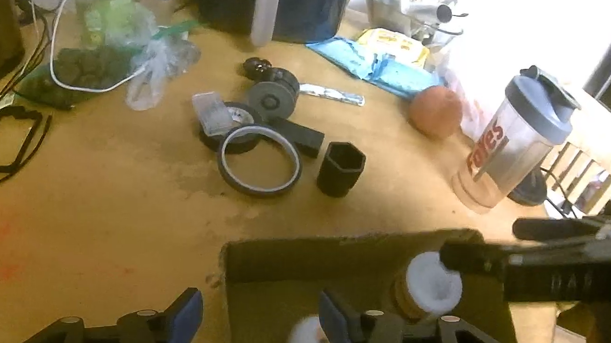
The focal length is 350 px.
Query: Project the centers of the black hexagonal cup and the shaker bottle at 513,144 onto the image's horizontal axis. Which end of the resulting interval, right or left, comes from the shaker bottle at 513,144?
Result: right
Query: Camera's view: is rightward or leftward the way to push the orange at 435,112 so it ends up touching the black tape roll?
Result: leftward
Query: If the shaker bottle at 513,144 is to end up where the black hexagonal cup is now, must it go right or left in the camera view?
Result: left
Query: If the arm reached for the image centre instead of the orange at 435,112, which way would it need to shift to reach the orange at 435,112, left or right?
Result: right
